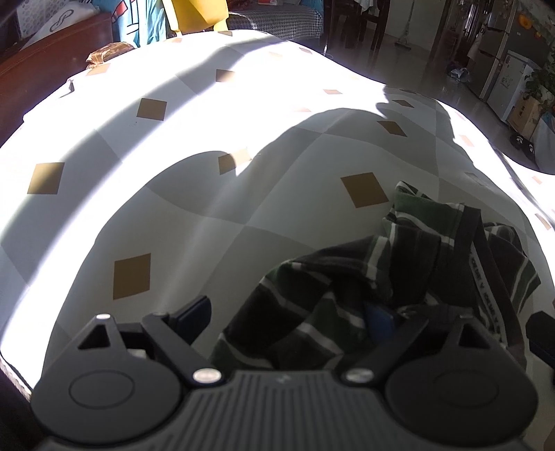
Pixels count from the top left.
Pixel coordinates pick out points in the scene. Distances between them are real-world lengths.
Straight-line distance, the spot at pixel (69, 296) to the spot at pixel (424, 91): 268.2 cm.
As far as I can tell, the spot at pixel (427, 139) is 37.7 cm from the camera.
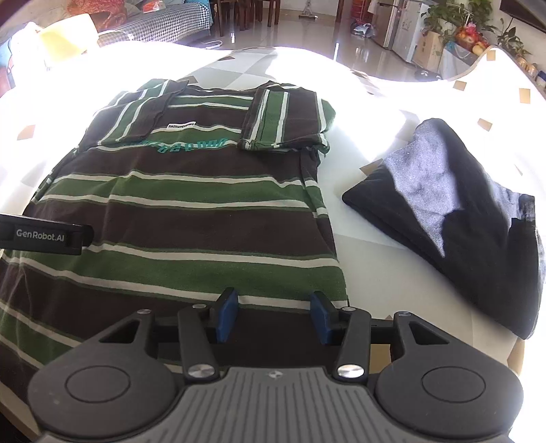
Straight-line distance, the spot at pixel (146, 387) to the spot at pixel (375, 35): 354.8 cm.
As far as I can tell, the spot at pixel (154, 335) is 7.9 cm from the camera.
